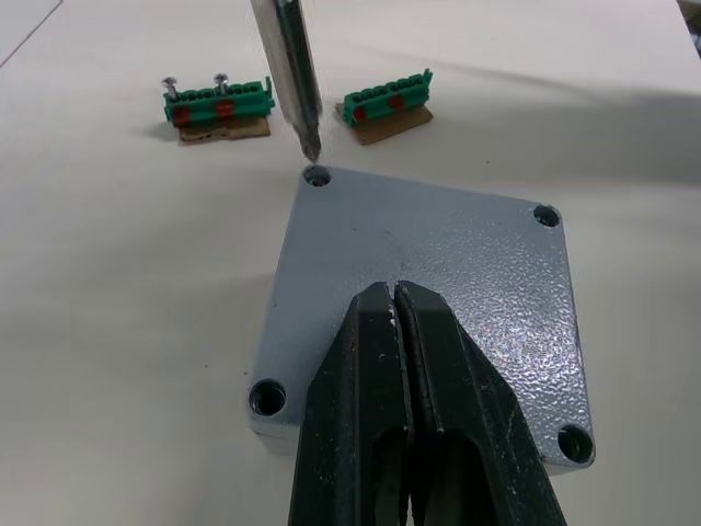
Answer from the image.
From the camera's point of view, is the shallow square gray lid @ [449, 252] or point [509, 423] farther away?
The shallow square gray lid @ [449, 252]
From the camera's point of view, is point [370, 137] or point [402, 181] farther away?
Point [370, 137]
From the camera's point of view, is point [424, 107] or point [220, 488] farther away?
Point [424, 107]
Could you estimate how far point [296, 226] is from the camera?
11.1 centimetres
Find the depth of point [617, 470].
12.3 centimetres
The shallow square gray lid @ [449, 252] to point [370, 137], how far?
10.5 centimetres
Point [402, 181] and point [296, 226]: distance?
3.4 centimetres
